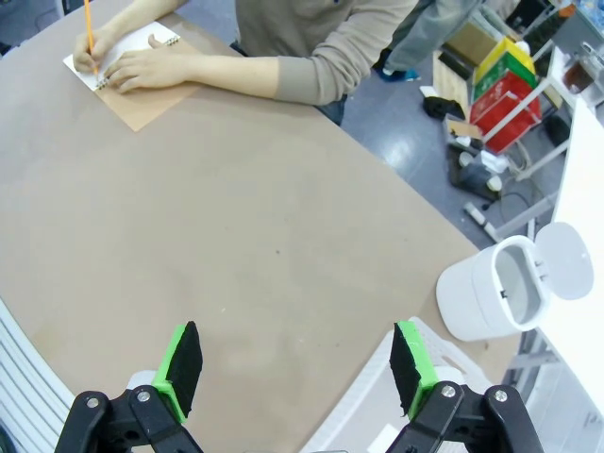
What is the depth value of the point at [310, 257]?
49.4 centimetres
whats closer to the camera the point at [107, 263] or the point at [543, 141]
the point at [107, 263]
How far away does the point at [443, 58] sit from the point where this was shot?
216.1 centimetres
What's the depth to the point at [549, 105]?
203.9 centimetres
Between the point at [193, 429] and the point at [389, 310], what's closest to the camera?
the point at [193, 429]
